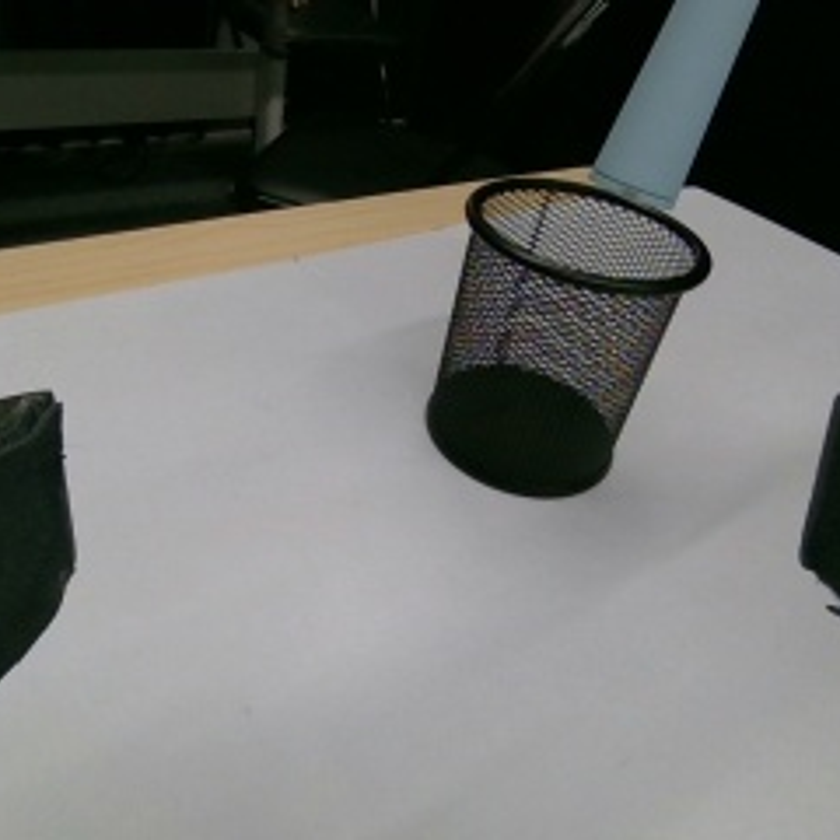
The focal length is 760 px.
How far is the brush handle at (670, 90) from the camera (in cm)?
23.8
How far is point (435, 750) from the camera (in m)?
0.216
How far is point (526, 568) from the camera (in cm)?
27.6
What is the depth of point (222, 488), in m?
0.283
